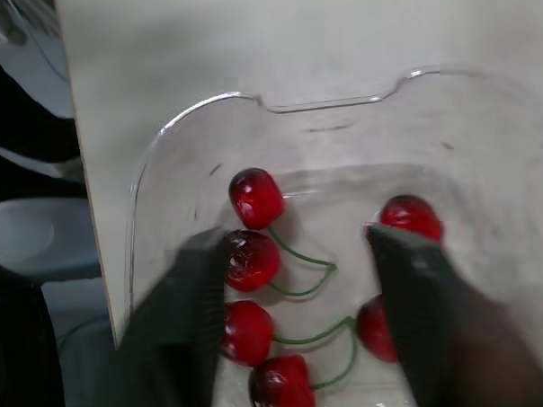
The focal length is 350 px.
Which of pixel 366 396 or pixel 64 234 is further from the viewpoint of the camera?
pixel 64 234

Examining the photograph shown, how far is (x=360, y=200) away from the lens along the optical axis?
19.6 cm

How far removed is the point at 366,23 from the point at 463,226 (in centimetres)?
13.5

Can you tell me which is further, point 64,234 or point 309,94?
point 64,234

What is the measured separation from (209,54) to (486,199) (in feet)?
0.60

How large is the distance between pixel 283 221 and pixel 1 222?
0.940 ft

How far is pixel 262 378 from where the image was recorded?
160mm

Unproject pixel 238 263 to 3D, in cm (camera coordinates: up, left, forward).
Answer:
(-3.0, 1.6, 17.4)

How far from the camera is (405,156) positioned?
195 mm

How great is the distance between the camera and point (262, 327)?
166 millimetres

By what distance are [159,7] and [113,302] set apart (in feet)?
0.65

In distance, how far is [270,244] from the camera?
17.8 cm

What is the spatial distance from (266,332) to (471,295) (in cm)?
11.4

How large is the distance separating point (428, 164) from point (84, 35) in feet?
0.80

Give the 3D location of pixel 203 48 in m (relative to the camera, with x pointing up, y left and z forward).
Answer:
(0.101, 0.044, 0.230)

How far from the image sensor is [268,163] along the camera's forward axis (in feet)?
0.68

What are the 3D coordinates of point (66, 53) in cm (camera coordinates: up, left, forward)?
(10.6, 14.5, 24.7)

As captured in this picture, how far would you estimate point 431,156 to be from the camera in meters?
0.19

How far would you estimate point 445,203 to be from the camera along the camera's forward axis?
18.6 centimetres

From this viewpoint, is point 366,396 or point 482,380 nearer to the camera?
point 482,380

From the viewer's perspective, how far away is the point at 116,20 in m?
0.25

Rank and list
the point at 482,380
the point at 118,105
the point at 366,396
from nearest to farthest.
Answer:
the point at 482,380
the point at 366,396
the point at 118,105

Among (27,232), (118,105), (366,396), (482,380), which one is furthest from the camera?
(27,232)
